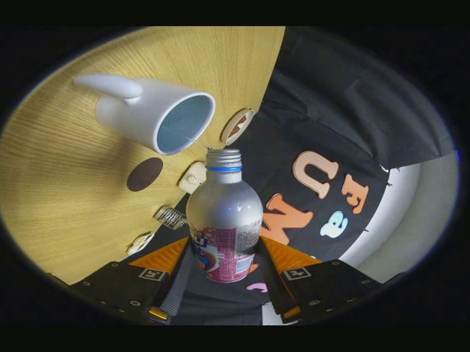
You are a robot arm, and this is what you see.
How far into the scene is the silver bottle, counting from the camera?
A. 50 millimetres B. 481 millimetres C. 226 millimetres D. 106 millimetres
D
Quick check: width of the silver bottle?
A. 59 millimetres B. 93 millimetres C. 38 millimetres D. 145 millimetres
A
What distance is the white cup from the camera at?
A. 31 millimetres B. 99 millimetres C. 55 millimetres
B
